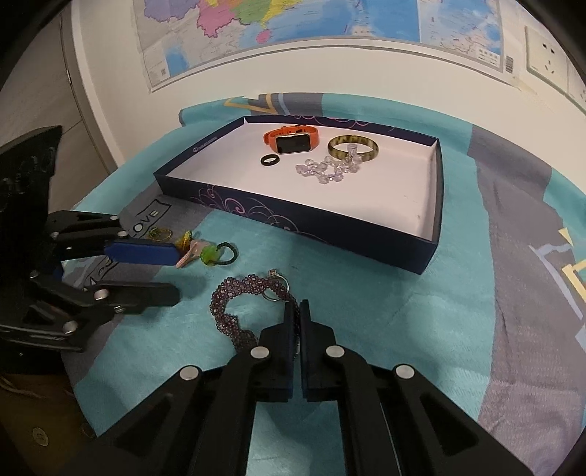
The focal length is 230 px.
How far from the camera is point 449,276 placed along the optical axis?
128 mm

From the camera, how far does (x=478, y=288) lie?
0.117m

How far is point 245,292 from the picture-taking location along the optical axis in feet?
0.472

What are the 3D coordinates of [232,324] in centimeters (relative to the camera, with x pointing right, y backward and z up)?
(-3.8, -12.9, -4.4)

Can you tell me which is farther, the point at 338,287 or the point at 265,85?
the point at 265,85

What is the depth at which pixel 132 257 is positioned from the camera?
0.426 ft

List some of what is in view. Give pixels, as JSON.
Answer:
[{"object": "wall map", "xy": [293, 33]}]

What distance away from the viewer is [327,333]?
0.092m

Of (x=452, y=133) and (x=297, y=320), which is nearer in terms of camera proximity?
(x=297, y=320)

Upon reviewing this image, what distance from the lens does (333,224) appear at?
0.465 ft

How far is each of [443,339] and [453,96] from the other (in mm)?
342

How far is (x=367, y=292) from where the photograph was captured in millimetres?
132

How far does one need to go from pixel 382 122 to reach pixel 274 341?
35.5 centimetres

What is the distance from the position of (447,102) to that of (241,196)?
33.7 centimetres

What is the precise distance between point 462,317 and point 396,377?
0.283ft

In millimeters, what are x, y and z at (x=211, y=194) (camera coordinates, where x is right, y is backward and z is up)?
(-75, -188, 53)

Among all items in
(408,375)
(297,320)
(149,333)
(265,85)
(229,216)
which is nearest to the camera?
(408,375)

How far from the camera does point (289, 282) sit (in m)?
0.145
